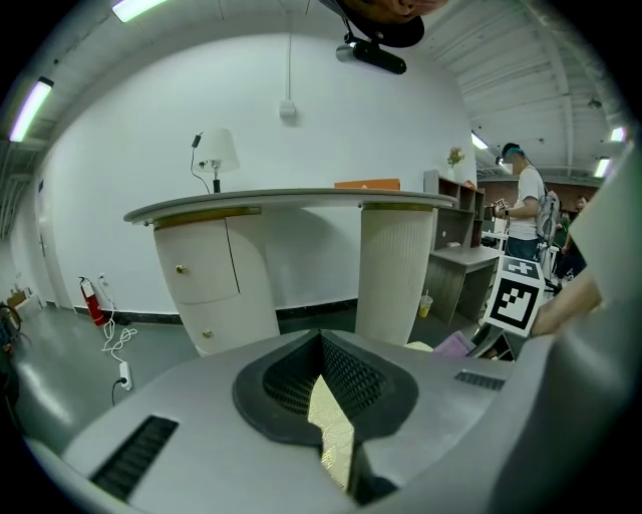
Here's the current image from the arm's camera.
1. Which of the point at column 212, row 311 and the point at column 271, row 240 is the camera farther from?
the point at column 271, row 240
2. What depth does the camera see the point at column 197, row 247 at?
32.8 centimetres
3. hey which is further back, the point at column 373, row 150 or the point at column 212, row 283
the point at column 373, row 150
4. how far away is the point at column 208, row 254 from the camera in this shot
34.7 centimetres
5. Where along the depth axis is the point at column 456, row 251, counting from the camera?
95.1 centimetres
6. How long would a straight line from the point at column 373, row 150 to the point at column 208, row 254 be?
105.3 centimetres
